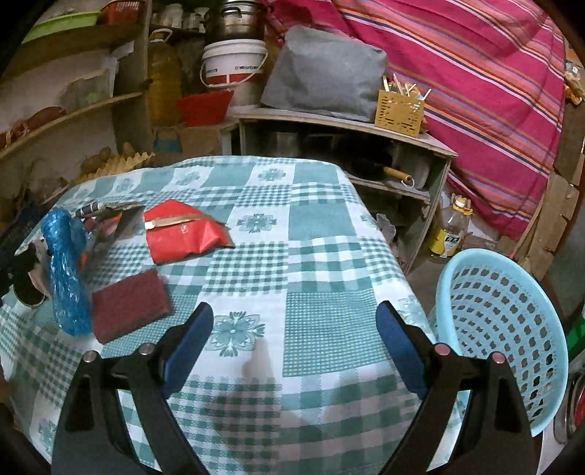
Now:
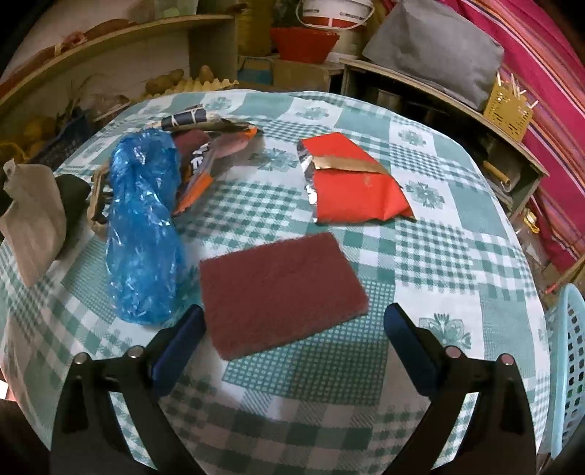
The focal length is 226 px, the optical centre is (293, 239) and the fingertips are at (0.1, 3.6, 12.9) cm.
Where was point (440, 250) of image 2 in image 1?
[251, 264]
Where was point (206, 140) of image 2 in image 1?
[95, 225]
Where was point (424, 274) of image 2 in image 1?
[228, 285]
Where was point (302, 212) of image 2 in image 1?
[151, 259]
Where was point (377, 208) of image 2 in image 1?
[192, 245]
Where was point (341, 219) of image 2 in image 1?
[168, 258]
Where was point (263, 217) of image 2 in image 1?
[130, 267]
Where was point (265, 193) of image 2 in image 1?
[134, 251]
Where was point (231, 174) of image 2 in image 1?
[120, 242]
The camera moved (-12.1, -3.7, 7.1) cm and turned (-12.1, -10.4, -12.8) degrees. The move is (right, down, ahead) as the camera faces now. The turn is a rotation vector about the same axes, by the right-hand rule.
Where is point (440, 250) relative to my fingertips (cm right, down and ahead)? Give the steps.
Match in image 1: (251, 264)
Lens distortion: too large to triangulate
Depth by eye ≈ 15.6 cm
Right of the camera ≈ 12.1 cm
Down from the camera ≈ 0.9 cm
From the fingertips = (right, down, depth) - fingertips = (12.1, 0.9, 15.6) - (0.1, 3.6, 12.9) = (12.0, -2.7, 2.7) cm
If I closed now, would that point be between the fingertips? no
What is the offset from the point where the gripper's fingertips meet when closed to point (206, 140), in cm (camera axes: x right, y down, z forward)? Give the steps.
Match in image 1: (95, 225)
Lens distortion: too large to triangulate
Depth by eye ≈ 16.2 cm
Right of the camera ≈ -7.1 cm
Down from the camera ≈ -8.1 cm
From the fingertips = (right, down, depth) - fingertips = (-7.1, -8.1, 16.2) - (0.1, 3.6, 12.9) = (-7.2, -11.7, 3.3) cm
If I closed now, would that point be between the fingertips? no
